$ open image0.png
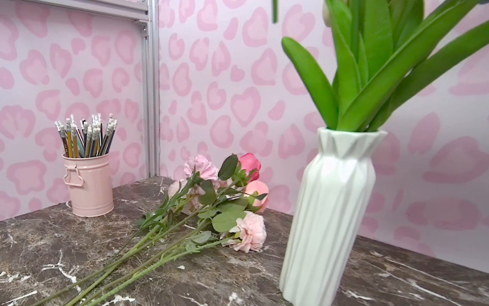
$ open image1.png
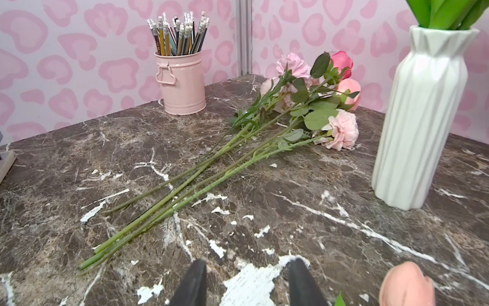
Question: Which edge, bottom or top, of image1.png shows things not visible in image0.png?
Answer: bottom

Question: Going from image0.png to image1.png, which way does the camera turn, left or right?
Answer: left

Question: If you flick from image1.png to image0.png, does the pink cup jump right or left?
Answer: left

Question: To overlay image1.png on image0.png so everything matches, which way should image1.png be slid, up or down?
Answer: down

